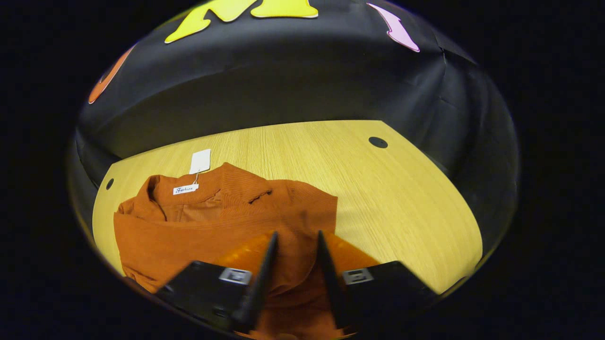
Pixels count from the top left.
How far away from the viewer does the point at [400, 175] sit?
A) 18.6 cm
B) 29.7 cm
B

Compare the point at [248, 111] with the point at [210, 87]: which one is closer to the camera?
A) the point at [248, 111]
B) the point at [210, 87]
B

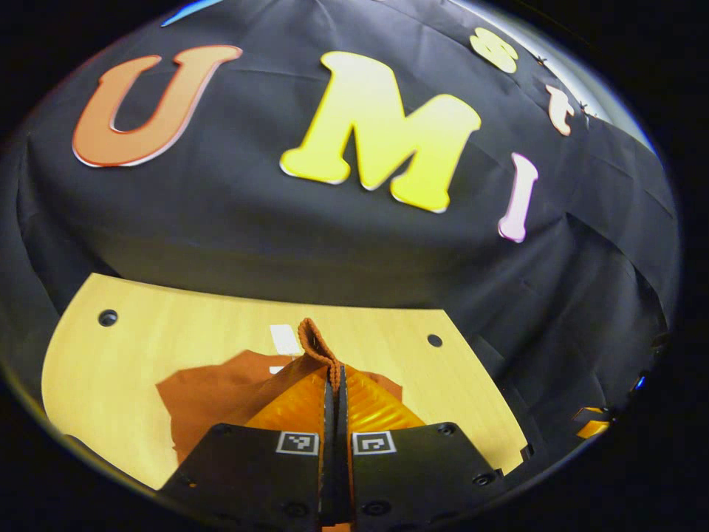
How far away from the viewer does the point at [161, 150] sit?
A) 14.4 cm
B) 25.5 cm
B

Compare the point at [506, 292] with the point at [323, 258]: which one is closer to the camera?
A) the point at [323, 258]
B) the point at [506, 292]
A

